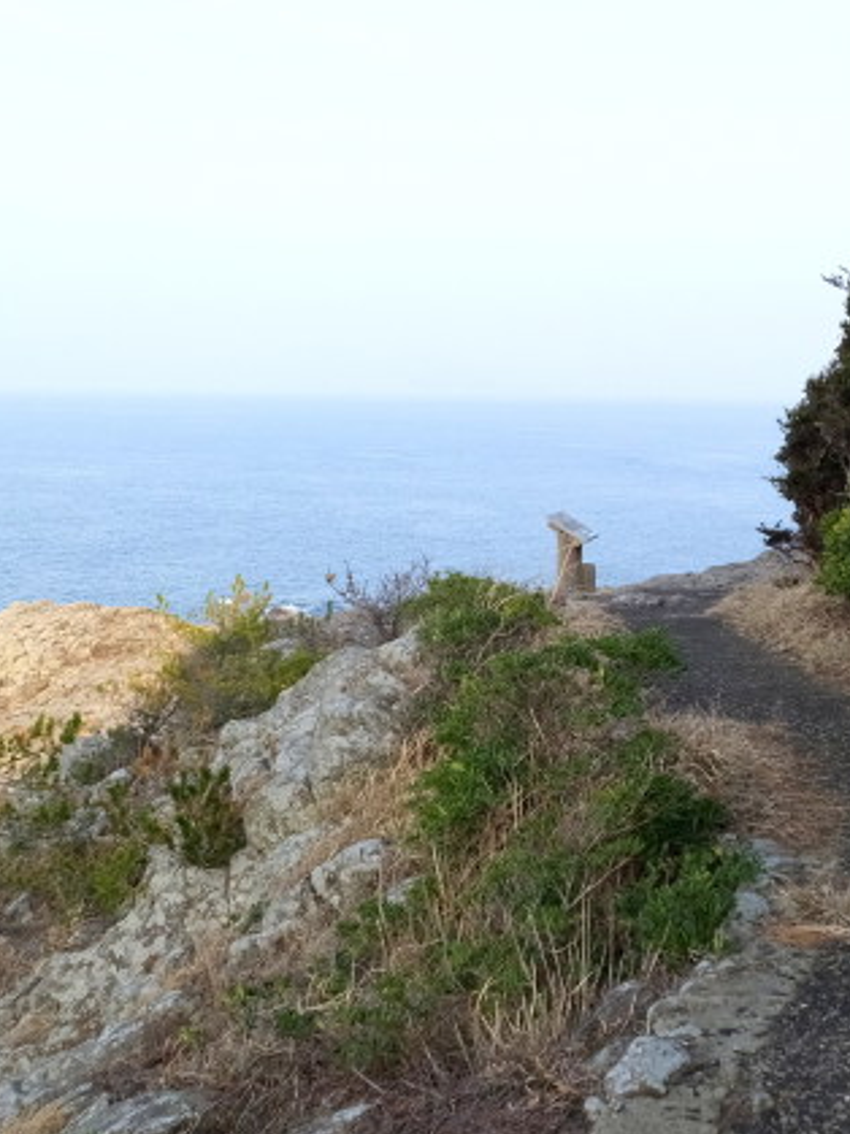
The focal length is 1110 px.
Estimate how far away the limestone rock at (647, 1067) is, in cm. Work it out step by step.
Edge pixels: (608, 1069), (688, 1069)
Actual size: about 24.2 cm
Size in the image = 688 - 608 = 80 px
Depth = focal length * actual size / size in the image = 1110 * 24.2 / 80 = 335.8 cm
